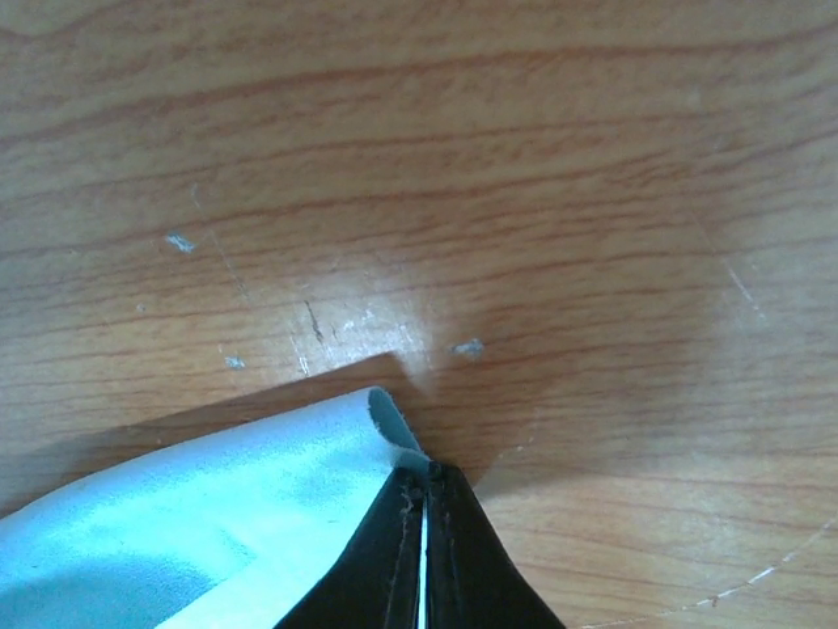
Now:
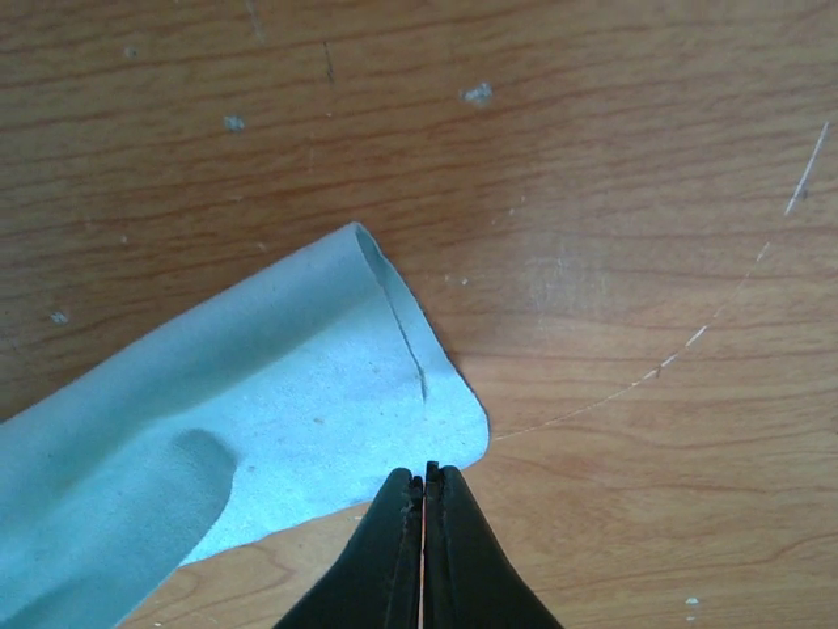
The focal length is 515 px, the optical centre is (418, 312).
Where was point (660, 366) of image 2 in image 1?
[716, 596]
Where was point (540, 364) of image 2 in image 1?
[569, 578]
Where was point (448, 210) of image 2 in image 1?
[451, 443]
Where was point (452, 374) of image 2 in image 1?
hidden
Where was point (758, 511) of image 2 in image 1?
out of view
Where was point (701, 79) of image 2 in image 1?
[738, 338]
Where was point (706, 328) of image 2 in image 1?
[774, 569]
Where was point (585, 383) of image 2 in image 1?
[624, 599]
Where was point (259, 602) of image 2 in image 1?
out of view
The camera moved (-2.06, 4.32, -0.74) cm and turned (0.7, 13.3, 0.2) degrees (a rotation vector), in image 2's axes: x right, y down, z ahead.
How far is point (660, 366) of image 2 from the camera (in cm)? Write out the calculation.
Match in image 1: (716, 596)
Lens distortion: small
Without the rotation = (716, 596) rotated by (-0.7, -13.3, -0.2) degrees = (575, 576)
Disparity in y = 576 - 366 = 210 px
Pixels from centre = 576 - 312 = 264 px
Depth = (focal length × move down - pixels from centre × move ahead) / disparity = (515 × 4.32 - 264 × (-0.74)) / 210 = (2224.8 - (-195.36)) / 210 = 2420.16 / 210 = 11.5 cm
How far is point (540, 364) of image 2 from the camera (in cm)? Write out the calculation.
Match in image 1: (569, 578)
Lens distortion: small
Without the rotation = (569, 578) rotated by (-0.7, -13.3, -0.2) degrees = (447, 575)
Disparity in y = 575 - 364 = 211 px
Pixels from centre = 575 - 312 = 263 px
Depth = (focal length × move down - pixels from centre × move ahead) / disparity = (515 × 4.32 - 263 × (-0.74)) / 211 = (2224.8 - (-194.62)) / 211 = 2419.42 / 211 = 11.5 cm
